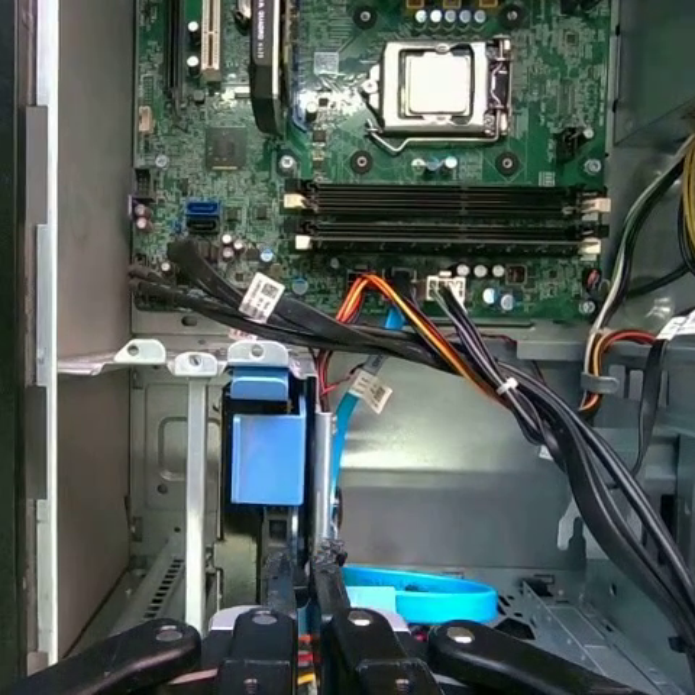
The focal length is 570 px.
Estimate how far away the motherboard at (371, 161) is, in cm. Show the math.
Real size ≈ 24.4 cm
Endpoints: (135, 161), (604, 161)
Apparent size = 604 − 135 = 469 px
Distance from the camera = focal length × real size ÷ apparent size = 570 × 24.4 ÷ 469 = 29.7 cm
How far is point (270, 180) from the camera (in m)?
0.30
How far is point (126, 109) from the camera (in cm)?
29.4
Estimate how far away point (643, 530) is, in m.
0.24
